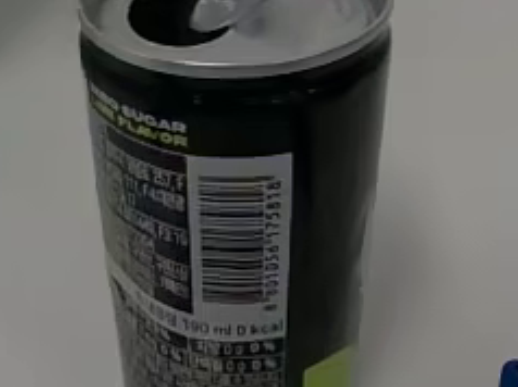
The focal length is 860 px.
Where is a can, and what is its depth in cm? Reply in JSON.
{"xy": [238, 120], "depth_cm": 12.6}
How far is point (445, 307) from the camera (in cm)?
21.8
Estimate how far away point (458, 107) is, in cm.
29.3
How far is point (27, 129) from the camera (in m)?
0.29
